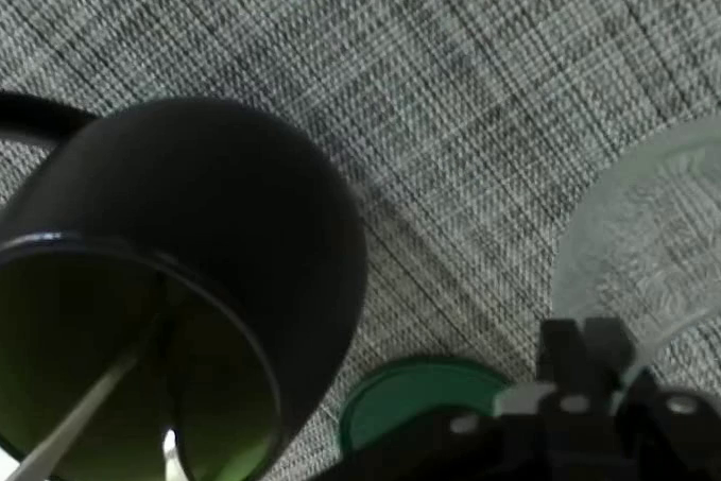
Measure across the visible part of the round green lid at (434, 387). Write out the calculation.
Real span ≈ 7.1 cm
Endpoints: (339, 416), (495, 370)
Span in the image = √((495 - 339)² + (416 - 370)²) = 163 px
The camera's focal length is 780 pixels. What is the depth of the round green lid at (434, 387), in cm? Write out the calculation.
Distance from the camera = focal length × real span / span in the image = 780 × 7.1 / 163 = 34.0 cm
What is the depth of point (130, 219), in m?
0.179
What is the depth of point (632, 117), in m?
0.259
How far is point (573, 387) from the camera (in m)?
0.135
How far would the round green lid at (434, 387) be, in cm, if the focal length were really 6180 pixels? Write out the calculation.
Distance from the camera = focal length × real span / span in the image = 6180 × 7.1 / 163 = 269.2 cm
